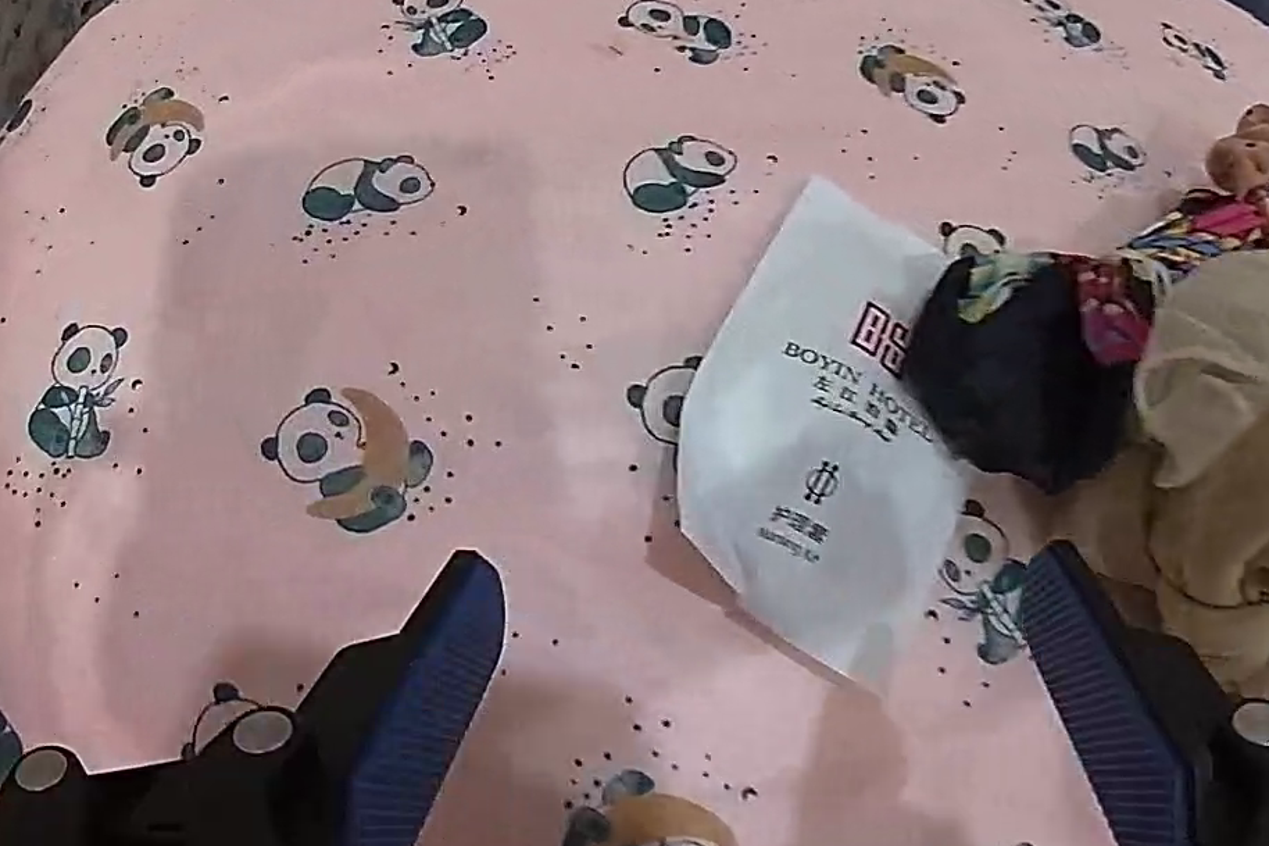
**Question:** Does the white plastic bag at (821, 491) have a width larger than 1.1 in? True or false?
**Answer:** true

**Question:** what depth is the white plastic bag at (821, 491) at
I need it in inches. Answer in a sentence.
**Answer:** The distance between the lens and the white plastic bag at (821, 491) is 6.6 in.

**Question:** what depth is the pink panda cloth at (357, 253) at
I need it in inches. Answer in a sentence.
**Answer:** The z-distance from the camera to the pink panda cloth at (357, 253) is 7.3 in.

